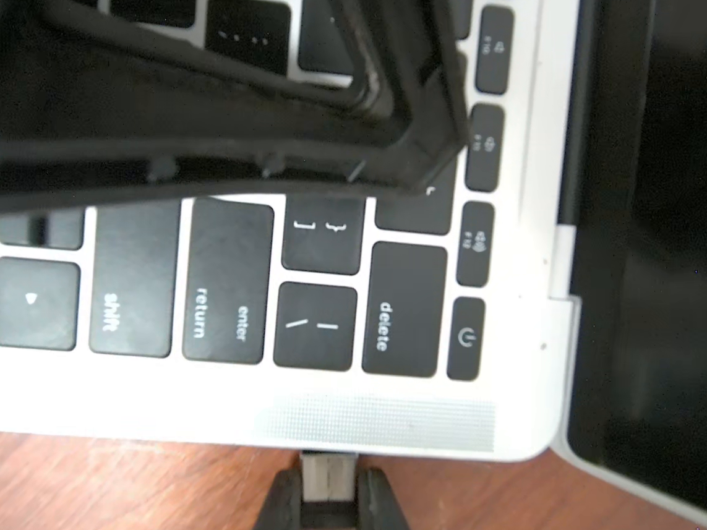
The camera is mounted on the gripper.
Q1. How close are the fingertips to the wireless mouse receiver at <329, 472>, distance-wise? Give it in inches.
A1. 0.3

